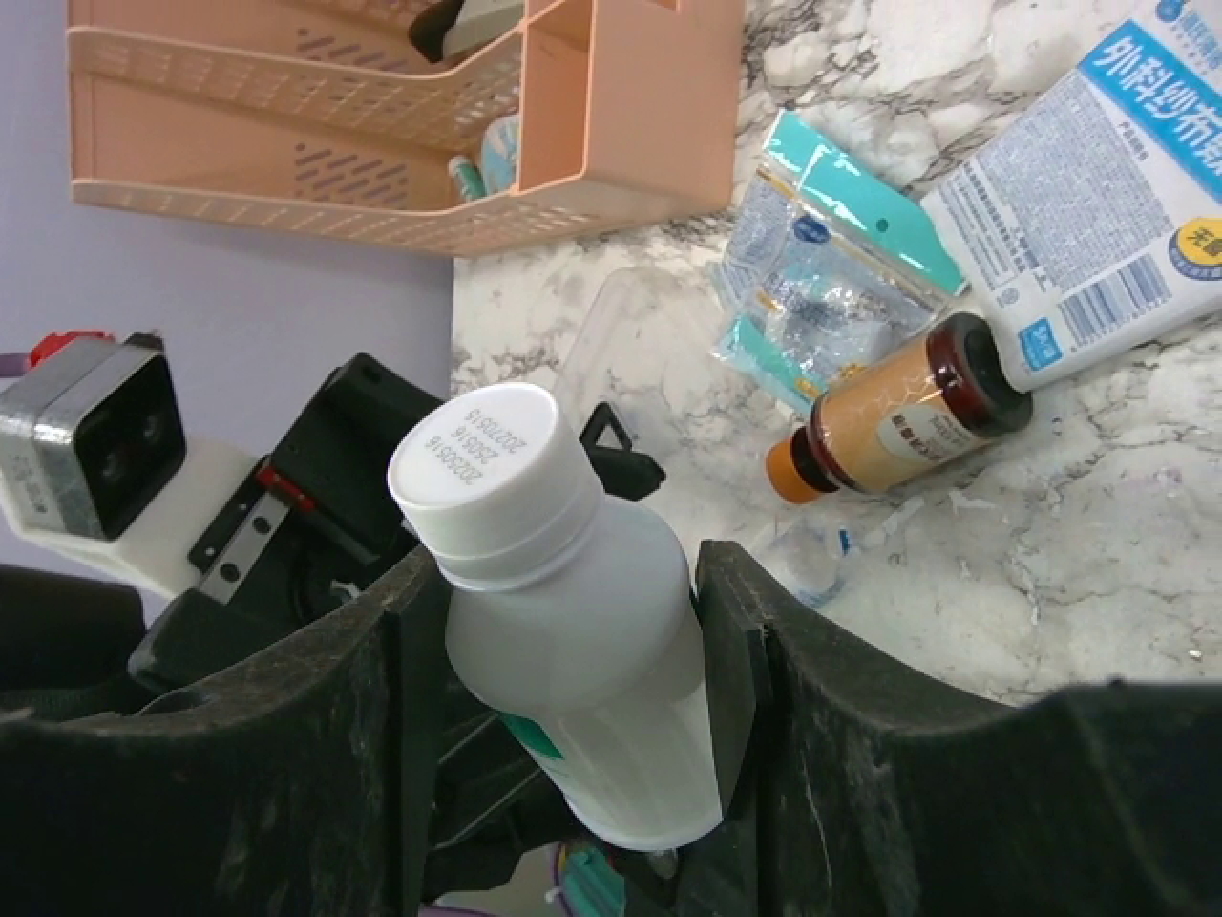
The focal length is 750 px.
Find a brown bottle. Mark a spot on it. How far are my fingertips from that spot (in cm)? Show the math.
Where the fingertips would meet: at (580, 554), depth ≈ 14.9 cm
Brown bottle: at (936, 400), depth ≈ 24.5 cm
Ahead = object depth − fingertip depth = 24.5 − 14.9 = 9.6 cm
Right of the fingertips ≈ 11.2 cm
Down from the fingertips ≈ -3.8 cm
Straight-line distance = √(ahead² + right² + down²) = √(9.6² + 11.2² + (-3.8)²) = 15.2 cm
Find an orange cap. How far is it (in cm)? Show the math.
Position in the image: (787, 482)
Edges: (772, 449), (805, 503)
Apparent size = √((805 − 772)² + (503 − 449)²) = 63 px
Physical size ≈ 2.6 cm
Distance = focal length × physical size ÷ apparent size = 750 × 2.6 ÷ 63 = 31.0 cm
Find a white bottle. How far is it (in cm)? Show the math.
Position in the image: (575, 631)
Edges: (452, 663), (688, 579)
Apparent size = √((688 − 452)² + (663 − 579)²) = 251 px
Physical size ≈ 4.3 cm
Distance = focal length × physical size ÷ apparent size = 750 × 4.3 ÷ 251 = 12.8 cm
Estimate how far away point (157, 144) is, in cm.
49.2
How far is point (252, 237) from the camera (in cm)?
59.7
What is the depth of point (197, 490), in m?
0.222
